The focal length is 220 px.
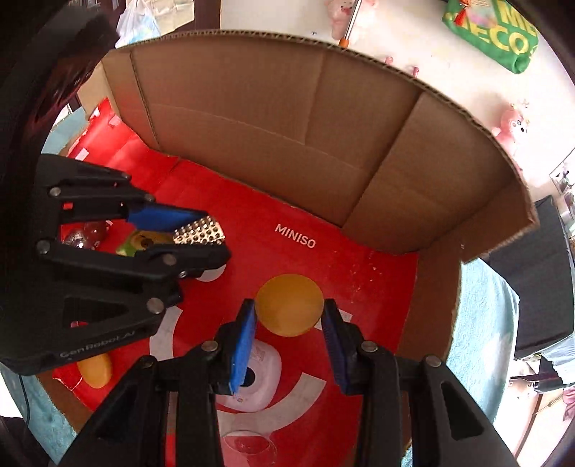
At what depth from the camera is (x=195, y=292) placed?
15.3 cm

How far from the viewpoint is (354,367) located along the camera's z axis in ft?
0.222

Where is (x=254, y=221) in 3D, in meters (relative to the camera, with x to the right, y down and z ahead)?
(-0.028, -0.023, 0.180)

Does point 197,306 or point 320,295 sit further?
point 197,306

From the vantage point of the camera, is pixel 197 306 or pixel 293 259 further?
pixel 293 259

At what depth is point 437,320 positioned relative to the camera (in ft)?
0.328

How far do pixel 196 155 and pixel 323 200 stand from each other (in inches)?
5.05

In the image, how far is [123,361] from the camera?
4.73 inches

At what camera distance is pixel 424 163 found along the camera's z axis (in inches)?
3.71

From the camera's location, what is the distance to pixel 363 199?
14.0 cm

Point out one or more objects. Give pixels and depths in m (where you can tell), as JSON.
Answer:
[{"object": "cylinder", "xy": [199, 234], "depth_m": 0.127}, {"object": "box floor", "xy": [367, 273], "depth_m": 0.173}, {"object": "small clear bottle", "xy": [84, 234]}, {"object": "orange ball", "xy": [289, 304], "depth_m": 0.107}]

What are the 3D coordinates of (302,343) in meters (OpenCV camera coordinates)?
(0.010, 0.068, 0.149)

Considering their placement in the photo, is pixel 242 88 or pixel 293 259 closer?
pixel 242 88

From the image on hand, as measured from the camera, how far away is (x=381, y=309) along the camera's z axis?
157mm

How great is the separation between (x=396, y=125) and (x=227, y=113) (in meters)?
0.108

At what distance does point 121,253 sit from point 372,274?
0.195 meters

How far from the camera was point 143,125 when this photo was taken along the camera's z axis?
0.167m

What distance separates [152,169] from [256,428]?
25.6cm
